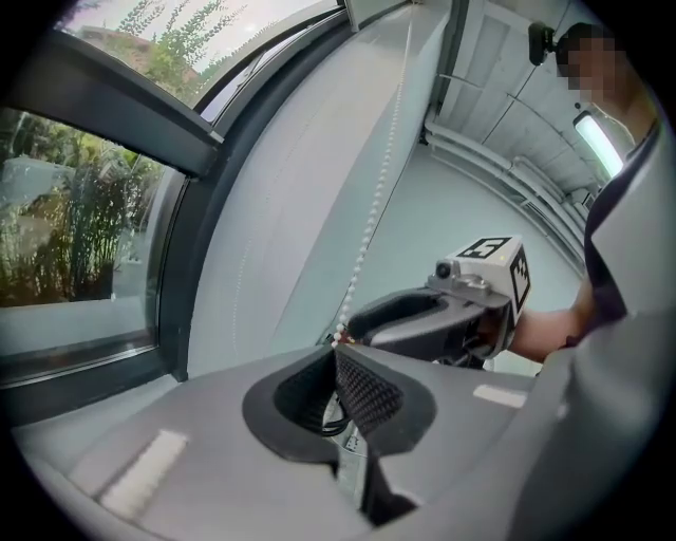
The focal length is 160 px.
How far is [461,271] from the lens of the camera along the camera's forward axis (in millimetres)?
140

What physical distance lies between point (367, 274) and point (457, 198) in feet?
4.707

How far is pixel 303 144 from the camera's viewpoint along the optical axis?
0.239 m

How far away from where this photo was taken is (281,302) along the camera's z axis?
0.243 metres

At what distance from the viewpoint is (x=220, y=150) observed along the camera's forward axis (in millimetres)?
241

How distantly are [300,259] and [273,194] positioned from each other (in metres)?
0.127

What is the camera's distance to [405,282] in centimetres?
163.0

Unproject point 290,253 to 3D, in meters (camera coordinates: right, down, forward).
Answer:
(-0.066, -0.024, 0.240)

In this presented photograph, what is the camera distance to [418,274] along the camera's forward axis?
161.0cm

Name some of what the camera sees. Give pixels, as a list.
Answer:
- beads (375, 201)

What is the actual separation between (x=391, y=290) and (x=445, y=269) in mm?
1594

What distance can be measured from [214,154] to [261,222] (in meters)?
0.196

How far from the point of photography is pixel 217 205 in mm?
266

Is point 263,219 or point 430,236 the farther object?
point 430,236

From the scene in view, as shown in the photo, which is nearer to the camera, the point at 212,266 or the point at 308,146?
the point at 308,146

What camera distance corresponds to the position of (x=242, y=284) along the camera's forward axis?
265 mm

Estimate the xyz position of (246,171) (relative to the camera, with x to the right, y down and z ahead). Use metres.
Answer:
(-0.175, -0.194, 0.268)

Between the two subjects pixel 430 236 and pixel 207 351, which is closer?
pixel 207 351
